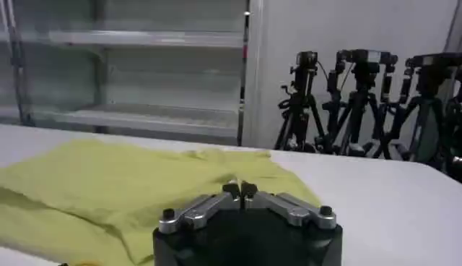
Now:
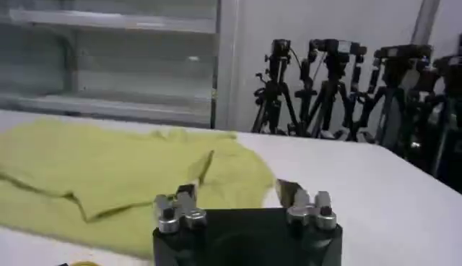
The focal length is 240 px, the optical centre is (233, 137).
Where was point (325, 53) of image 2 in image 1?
[354, 64]
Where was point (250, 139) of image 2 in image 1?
[284, 158]
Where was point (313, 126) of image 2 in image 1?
[342, 138]
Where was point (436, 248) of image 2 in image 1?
out of view
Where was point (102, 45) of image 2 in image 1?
[129, 61]
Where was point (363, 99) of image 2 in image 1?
[394, 109]
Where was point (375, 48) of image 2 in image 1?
[407, 57]
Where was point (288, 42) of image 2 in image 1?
[315, 54]
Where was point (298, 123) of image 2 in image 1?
[325, 136]
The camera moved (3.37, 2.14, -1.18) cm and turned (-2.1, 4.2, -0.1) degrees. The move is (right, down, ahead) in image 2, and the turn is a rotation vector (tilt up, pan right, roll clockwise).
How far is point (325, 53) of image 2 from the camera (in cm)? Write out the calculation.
Match in image 1: (354, 64)
Lens distortion: small
Without the rotation = (354, 64) rotated by (2.1, -4.2, 0.1) degrees = (334, 57)
Parallax in x = 334 - 325 = 9 px, too small to triangulate
Depth ~ 109.4 cm
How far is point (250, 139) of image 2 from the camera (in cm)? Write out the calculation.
Match in image 1: (284, 158)
Lens distortion: small
Without the rotation = (284, 158) rotated by (2.1, -4.2, 0.1) degrees = (266, 149)
Parallax in x = 266 - 250 = 16 px
Pixels from centre = 266 - 233 = 33 px
Depth = (focal length * move right - pixels from centre * move ahead) / parallax = (240 * 3.37 - 33 * (-1.18)) / 16 = (808.8 - (-38.94)) / 16 = 847.74 / 16 = 53.0 cm
